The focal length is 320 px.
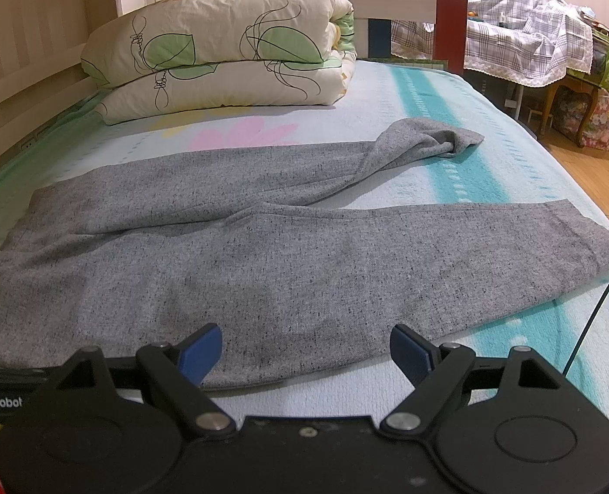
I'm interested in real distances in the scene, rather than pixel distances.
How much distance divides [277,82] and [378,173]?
0.338 metres

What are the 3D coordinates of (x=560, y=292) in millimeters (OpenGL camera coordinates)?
(223, -38, -215)

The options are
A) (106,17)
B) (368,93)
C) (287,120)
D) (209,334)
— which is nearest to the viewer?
(209,334)

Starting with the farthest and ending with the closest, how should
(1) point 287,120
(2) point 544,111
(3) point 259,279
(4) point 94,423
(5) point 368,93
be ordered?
(2) point 544,111, (5) point 368,93, (1) point 287,120, (3) point 259,279, (4) point 94,423

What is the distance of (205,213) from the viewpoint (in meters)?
0.311

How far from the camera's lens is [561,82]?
111.3 cm

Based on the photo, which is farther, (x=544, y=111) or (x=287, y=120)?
(x=544, y=111)

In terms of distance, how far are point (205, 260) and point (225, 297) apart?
0.159 feet

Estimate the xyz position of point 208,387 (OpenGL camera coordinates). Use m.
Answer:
(-0.060, -0.087, -0.183)

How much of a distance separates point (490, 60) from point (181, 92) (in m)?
1.337

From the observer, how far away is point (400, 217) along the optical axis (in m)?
0.304

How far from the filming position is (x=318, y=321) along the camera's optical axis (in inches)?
8.58

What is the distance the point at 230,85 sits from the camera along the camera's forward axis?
1.918ft

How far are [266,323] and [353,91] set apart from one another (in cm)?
66.3

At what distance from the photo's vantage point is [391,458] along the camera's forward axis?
4.6cm

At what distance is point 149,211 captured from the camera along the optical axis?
32.2 centimetres

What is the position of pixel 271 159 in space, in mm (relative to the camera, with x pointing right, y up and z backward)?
(-44, 117, -420)

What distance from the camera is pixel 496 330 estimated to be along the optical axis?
0.661 feet

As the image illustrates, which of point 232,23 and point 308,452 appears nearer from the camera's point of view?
point 308,452

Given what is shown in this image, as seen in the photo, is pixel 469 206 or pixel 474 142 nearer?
pixel 469 206

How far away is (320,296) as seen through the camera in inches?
9.27

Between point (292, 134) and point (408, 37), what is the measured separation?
120.9cm

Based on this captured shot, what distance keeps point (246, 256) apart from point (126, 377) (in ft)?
0.641
